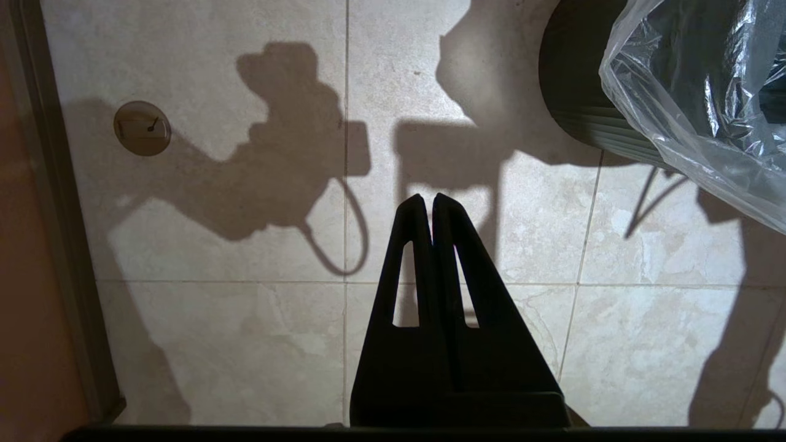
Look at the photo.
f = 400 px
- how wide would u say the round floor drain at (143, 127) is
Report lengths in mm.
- It's about 59 millimeters across.
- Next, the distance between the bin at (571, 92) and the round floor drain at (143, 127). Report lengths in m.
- I'd say 0.446 meters.
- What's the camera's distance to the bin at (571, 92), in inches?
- The depth is 14.8 inches.
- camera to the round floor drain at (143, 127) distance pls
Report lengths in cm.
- I'd say 43.4 centimeters.
